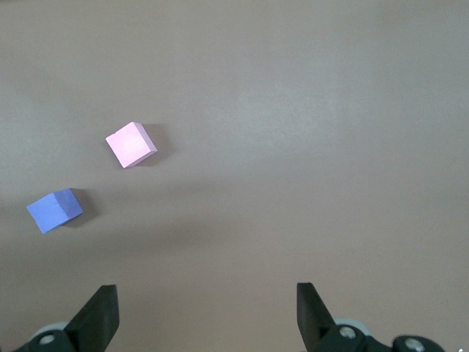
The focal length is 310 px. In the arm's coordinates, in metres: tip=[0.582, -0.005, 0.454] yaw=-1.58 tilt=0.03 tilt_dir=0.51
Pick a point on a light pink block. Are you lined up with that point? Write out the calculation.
Light pink block: at (131, 144)
Spot straight below the gripper: (225, 186)
Gap right in the picture ≈ -0.168 m
Gap up in the picture ≈ 0.087 m
Picture right, in the arm's axes = (cos(yaw), sin(yaw)) = (cos(-1.58), sin(-1.58)) = (-0.009, -1.000)
Picture up, in the arm's axes = (-sin(yaw), cos(yaw)) = (1.000, -0.009)
Move = gap right × picture right + gap up × picture up = -0.168 × (-0.009, -1.000) + 0.087 × (1.000, -0.009) = (0.089, 0.167) m
Goal = tip + move = (0.582, -0.005) + (0.089, 0.167) = (0.671, 0.162) m
Distance to move = √(0.089² + 0.167²) = 0.189 m
Lined up (within 0.02 m)? 0.189 ≥ 0.02, so no
